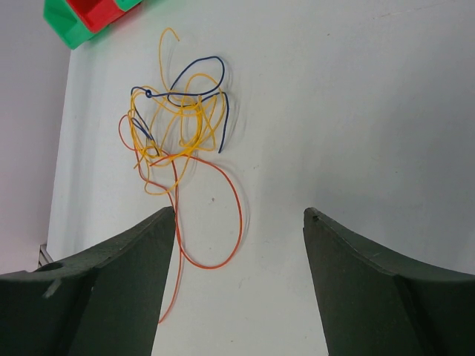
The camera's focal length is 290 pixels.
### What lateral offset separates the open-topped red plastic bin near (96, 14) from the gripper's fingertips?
Estimate: 21.8 centimetres to the left.

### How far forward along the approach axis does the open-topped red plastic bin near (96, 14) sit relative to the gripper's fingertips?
39.0 centimetres from the fingertips.

